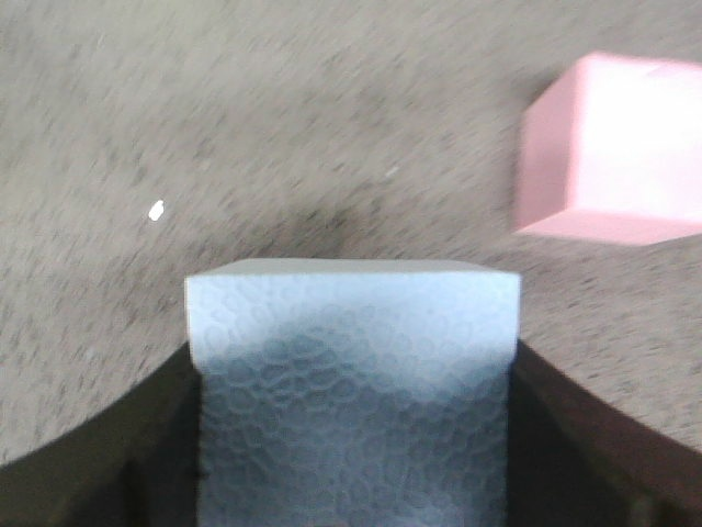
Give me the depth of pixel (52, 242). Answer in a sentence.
I'd say 9.8 in.
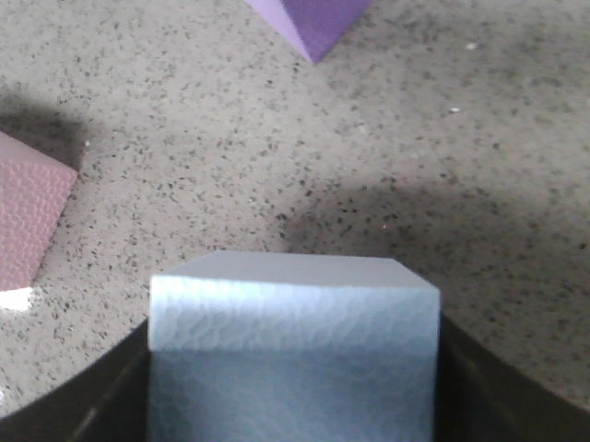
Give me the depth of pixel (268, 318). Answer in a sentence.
I'd say 3.6 in.
